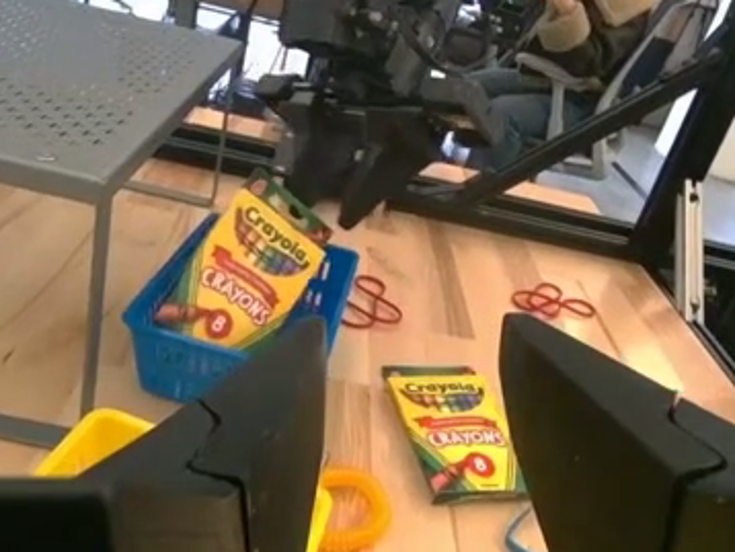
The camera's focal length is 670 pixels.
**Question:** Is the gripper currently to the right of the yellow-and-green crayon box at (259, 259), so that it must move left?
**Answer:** yes

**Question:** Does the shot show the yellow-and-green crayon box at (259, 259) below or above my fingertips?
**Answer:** above

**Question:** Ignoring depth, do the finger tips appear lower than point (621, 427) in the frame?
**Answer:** no

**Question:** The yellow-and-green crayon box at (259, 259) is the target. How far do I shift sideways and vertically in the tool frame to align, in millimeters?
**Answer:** 73 mm left and 99 mm down

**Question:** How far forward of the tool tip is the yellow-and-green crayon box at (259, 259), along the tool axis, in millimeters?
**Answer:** 274 mm

